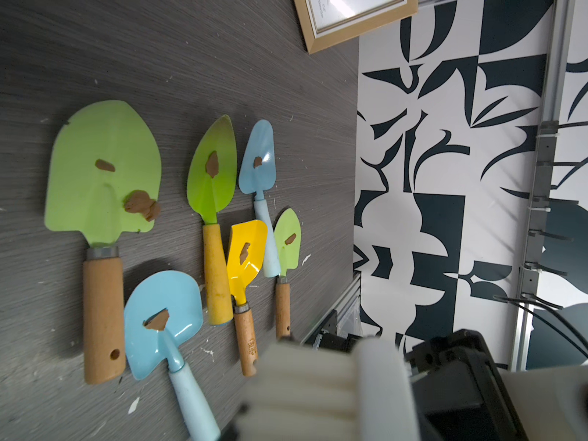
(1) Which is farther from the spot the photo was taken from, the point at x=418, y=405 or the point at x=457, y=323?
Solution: point at x=457, y=323
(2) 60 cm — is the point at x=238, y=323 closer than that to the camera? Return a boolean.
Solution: True
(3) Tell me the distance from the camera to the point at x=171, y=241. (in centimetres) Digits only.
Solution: 25.7
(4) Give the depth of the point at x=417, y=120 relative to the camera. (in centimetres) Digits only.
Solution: 63.4
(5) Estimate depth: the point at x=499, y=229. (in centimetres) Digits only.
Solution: 57.2
